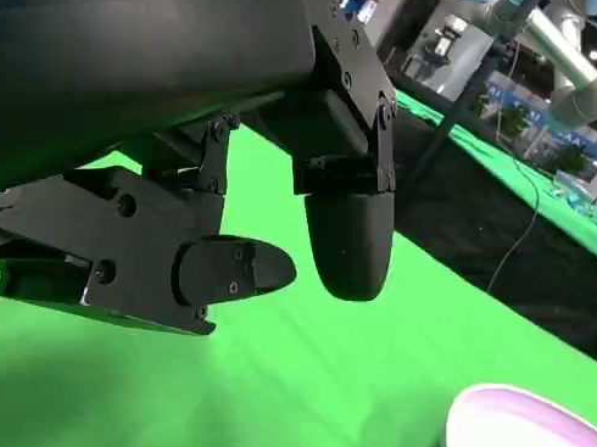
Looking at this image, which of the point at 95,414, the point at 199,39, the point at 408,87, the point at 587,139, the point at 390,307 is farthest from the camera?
the point at 587,139

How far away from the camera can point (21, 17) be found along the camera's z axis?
0.052m

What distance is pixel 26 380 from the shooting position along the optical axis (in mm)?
162

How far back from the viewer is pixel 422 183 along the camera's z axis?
0.915m

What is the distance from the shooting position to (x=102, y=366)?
0.598 feet

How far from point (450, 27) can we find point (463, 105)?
0.772 m

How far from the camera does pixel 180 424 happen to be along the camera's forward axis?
0.580 ft

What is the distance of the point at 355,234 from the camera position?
5.71 inches

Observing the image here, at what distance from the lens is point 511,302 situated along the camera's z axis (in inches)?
35.81

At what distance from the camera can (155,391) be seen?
0.603 ft

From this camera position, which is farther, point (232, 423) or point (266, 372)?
point (266, 372)

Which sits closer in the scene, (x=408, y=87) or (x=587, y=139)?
(x=408, y=87)

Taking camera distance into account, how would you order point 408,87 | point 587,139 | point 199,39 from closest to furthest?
point 199,39 < point 408,87 < point 587,139

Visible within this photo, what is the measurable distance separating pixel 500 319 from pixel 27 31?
1.539 ft

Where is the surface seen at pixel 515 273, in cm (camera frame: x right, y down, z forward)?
(41.4, 9.5, 89.3)

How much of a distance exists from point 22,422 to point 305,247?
240mm

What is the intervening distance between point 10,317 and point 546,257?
0.891 meters

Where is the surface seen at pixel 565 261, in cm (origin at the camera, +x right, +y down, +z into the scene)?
(49.3, 7.0, 85.8)

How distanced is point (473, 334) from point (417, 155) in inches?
22.41

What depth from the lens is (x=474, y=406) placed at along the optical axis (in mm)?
248

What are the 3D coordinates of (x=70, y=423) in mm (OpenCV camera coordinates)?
(-72, 64, 157)

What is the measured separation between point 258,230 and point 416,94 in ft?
3.080

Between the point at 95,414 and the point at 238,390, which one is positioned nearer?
the point at 95,414
